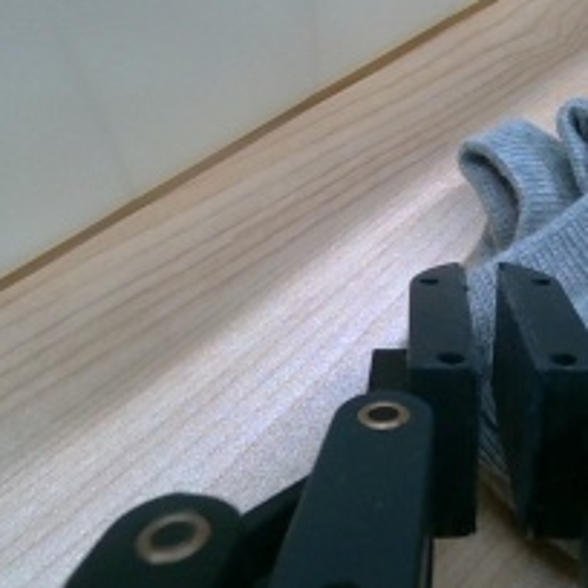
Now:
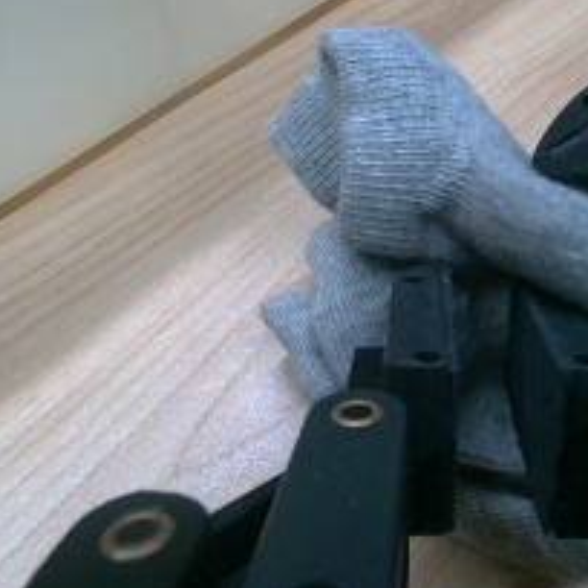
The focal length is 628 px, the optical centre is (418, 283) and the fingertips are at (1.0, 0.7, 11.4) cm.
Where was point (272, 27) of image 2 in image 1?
[393, 43]
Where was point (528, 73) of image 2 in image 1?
out of view
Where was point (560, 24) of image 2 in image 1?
out of view
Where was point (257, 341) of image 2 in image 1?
[396, 336]
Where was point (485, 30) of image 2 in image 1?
out of view
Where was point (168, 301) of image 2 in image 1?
[309, 292]
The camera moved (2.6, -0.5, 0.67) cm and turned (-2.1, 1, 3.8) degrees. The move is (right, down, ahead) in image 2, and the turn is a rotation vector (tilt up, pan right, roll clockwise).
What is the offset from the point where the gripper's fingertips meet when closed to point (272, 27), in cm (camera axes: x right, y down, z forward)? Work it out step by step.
Match in image 1: (393, 43)
Lens distortion: small
With the camera's turn undone = (393, 43) rotated by (2.1, -1, -3.8) degrees = (365, 19)
Shift in x = 365 - 272 = 93 px
Pixels from centre = 365 - 418 = -53 px
Depth = (focal length × move right - pixels from centre × move ahead) / shift = (628 × 2.6 - (-53) × 0.67) / 93 = (1632.8 - (-35.51)) / 93 = 1668.31 / 93 = 17.9 cm
Right of the camera = (x - centre x) × depth / focal length = (272 - 418) × 17.9 / 628 = -4.2 cm
Down from the camera = (y - centre y) × depth / focal length = (27 - 283) × 17.9 / 628 = -7.3 cm
Offset = (right, down, depth) - fingertips = (-4.2, -7.3, 17.9) - (1.0, 0.7, 11.4) = (-5.2, -8.0, 6.5) cm
Between the fingers? no
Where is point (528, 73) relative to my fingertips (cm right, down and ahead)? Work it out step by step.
Match in image 1: out of view, so can't triangulate
Estimated depth ≈ 17.6 cm
Right of the camera = (x - centre x) × depth / focal length = (528 - 418) × 17.6 / 628 = 3.1 cm
Down from the camera = (y - centre y) × depth / focal length = (73 - 283) × 17.6 / 628 = -5.9 cm
Offset = (right, down, depth) - fingertips = (3.1, -5.9, 17.6) - (1.0, 0.7, 11.4) = (2.1, -6.6, 6.2) cm
Between the fingers? no
